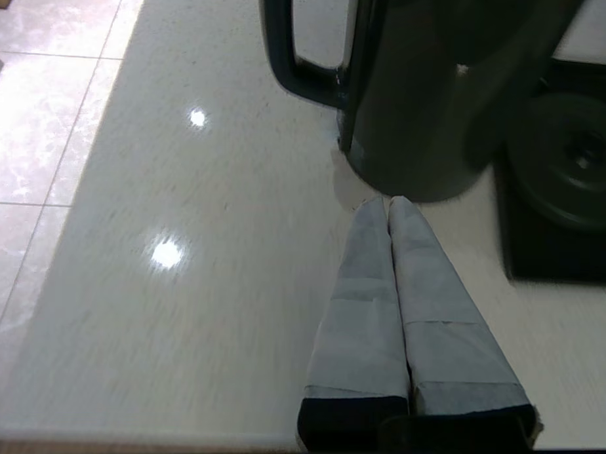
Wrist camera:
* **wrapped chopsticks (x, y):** not in this picture
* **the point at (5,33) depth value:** 1745 millimeters
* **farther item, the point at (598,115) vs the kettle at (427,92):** the point at (598,115)
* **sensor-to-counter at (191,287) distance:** 338 millimeters
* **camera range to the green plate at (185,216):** not in this picture
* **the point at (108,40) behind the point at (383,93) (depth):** 1446 millimeters
